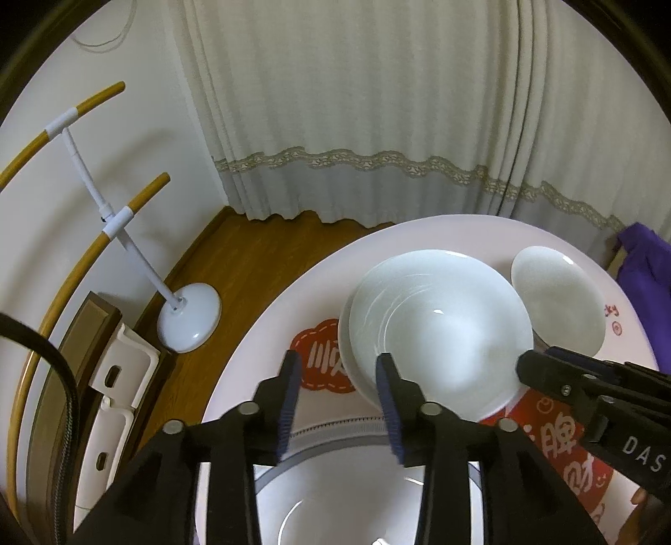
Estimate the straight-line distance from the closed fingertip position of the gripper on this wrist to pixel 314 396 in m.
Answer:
0.118

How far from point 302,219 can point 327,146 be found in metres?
0.581

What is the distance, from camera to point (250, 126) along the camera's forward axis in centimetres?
108.7

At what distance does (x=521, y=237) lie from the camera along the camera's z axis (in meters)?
0.319

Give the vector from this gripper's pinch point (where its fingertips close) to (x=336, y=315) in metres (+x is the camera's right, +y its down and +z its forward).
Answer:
(0.001, -0.013, 0.157)

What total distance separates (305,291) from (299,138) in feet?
3.563

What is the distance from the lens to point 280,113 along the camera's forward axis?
39.64 inches

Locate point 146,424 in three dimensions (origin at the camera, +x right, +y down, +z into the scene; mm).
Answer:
(-912, 625, 952)

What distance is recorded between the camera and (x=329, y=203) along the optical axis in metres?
1.390

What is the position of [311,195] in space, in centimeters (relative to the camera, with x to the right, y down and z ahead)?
(-13.1, -53.7, 138.8)

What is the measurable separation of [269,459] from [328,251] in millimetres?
1377

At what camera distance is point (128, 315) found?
1.119 m

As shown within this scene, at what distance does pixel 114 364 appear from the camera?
2.597ft

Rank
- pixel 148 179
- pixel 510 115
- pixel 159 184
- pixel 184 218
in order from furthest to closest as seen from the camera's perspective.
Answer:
pixel 184 218 > pixel 148 179 > pixel 159 184 > pixel 510 115

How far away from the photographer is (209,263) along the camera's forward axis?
1.486m

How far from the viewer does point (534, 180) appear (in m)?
0.818

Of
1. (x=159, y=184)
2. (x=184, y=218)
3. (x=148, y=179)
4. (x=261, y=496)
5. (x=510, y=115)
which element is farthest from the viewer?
(x=184, y=218)

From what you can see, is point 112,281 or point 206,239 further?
point 206,239

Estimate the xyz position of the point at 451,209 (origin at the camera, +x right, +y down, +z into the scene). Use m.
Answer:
(0.539, -0.396, 1.133)

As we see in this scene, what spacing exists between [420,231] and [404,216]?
1.021m

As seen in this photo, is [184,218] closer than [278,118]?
No

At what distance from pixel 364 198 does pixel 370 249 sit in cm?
103.9

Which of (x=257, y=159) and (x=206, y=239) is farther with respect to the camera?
(x=206, y=239)

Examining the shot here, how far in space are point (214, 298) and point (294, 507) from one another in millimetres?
1276

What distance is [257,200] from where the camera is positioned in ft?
4.867

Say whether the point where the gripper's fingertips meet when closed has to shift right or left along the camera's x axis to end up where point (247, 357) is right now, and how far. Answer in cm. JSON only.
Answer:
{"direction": "left", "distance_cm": 9.0}

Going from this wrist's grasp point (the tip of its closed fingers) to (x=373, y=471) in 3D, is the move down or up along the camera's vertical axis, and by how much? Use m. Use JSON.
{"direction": "down", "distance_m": 0.099}
